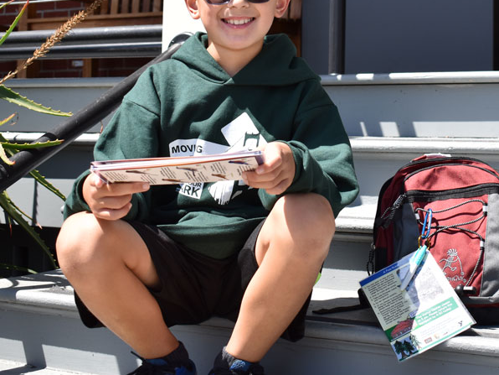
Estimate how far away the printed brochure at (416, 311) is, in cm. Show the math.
Endpoints: (395, 262), (438, 344)
Physical size ≈ 18.5 cm
Size in pixels = √((438 − 395)² + (344 − 262)²) = 93 px
Focal length ≈ 770 px
Depth = focal length × physical size ÷ size in pixels = 770 × 18.5 ÷ 93 = 153.2 cm
